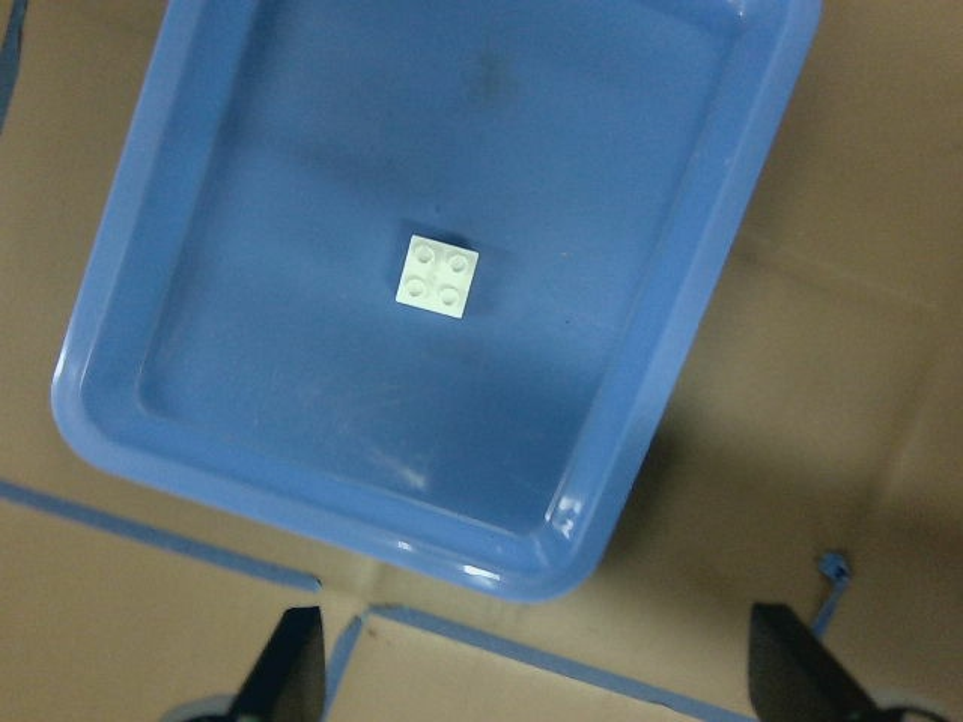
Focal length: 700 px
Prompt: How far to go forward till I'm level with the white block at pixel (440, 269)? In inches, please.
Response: 8.3 inches.

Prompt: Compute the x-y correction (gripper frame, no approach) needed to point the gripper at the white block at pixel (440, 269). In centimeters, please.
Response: 3.6 centimeters to the left and 8.4 centimeters up.

